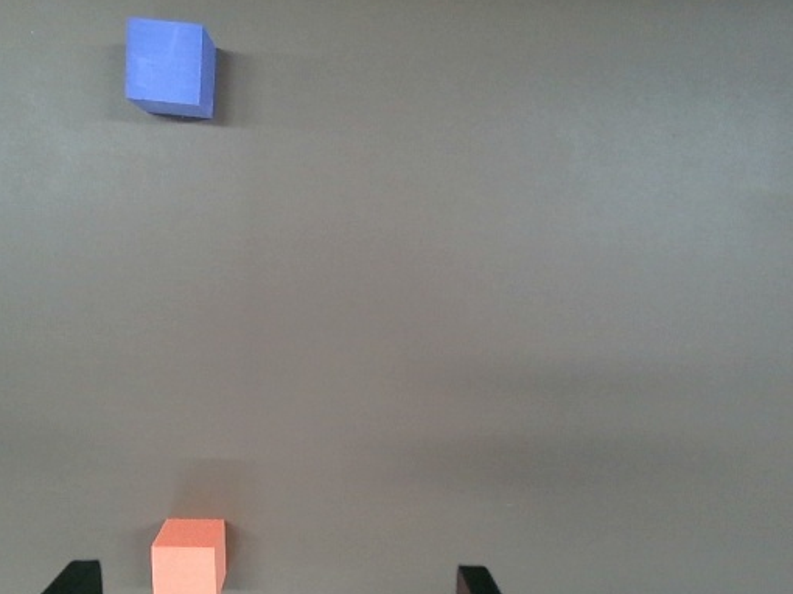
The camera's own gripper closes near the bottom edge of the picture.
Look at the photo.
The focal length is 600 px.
Query: How long is a straight line from the fingertips to the orange block seen at (190, 548)? Use centimetres. Return JSON.
Result: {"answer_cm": 43.1}
Query: Determine the lateral and vertical displacement of the end effector required to align it with the sky-blue block seen at (170, 52) in the end effector's frame. Use centimetres. Return JSON. Positive means left and up.
Result: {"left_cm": 10.6, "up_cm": 26.1}
Query: How far forward of the tool tip is the sky-blue block seen at (170, 52), along the tool axis? Use centimetres. Return JSON.
Result: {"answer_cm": 33.6}
